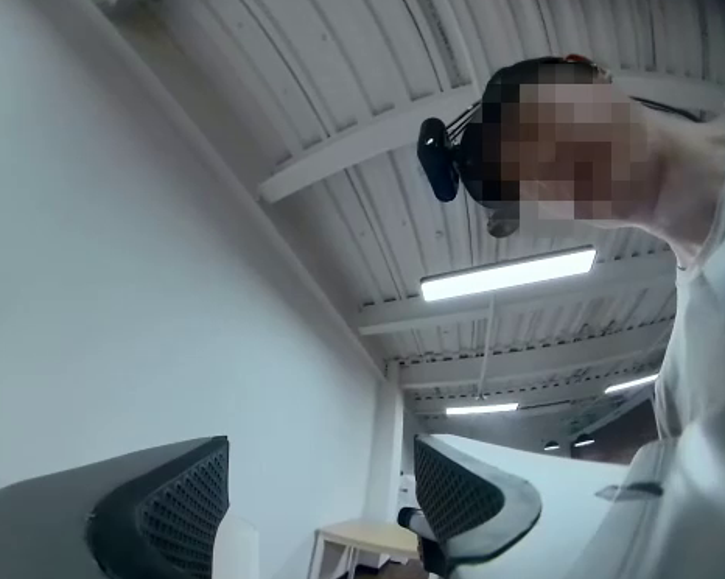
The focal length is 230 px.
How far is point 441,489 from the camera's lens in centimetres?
6.6

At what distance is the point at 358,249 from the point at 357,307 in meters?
0.706

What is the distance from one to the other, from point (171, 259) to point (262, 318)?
25.26 inches

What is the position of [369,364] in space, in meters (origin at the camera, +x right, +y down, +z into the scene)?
(0.100, 0.889, 2.709)

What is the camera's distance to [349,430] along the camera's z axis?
6.660ft

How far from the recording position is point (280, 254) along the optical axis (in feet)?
5.465

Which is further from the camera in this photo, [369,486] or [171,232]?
[369,486]

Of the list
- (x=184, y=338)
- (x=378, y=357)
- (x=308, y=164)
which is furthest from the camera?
(x=378, y=357)

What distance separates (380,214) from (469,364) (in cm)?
235.7

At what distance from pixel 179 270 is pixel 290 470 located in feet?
4.612

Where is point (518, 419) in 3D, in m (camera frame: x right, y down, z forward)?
(2.875, 2.188, 3.576)

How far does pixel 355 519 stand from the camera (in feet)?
5.821

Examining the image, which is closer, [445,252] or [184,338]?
[184,338]

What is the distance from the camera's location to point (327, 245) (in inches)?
79.46

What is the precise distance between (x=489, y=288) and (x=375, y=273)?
102.4 cm

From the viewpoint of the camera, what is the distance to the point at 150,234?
783 millimetres

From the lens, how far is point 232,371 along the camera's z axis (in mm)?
1056

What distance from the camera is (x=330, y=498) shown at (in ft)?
4.972

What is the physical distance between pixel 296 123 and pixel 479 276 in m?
1.480

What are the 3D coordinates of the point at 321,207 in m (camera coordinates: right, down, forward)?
(-0.304, -0.640, 1.770)

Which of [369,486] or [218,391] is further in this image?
[369,486]

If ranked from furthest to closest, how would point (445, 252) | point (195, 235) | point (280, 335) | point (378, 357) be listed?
1. point (378, 357)
2. point (445, 252)
3. point (280, 335)
4. point (195, 235)

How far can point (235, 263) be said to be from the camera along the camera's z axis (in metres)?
1.249
